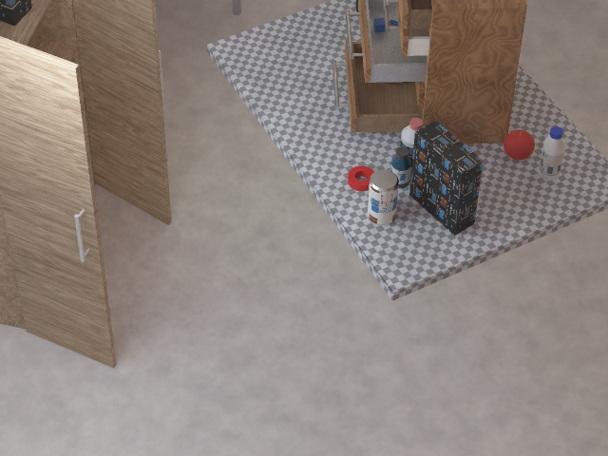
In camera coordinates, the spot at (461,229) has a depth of 3.73 meters.
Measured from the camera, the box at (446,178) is 3.64 meters away.
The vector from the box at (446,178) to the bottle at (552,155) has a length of 0.30 meters.
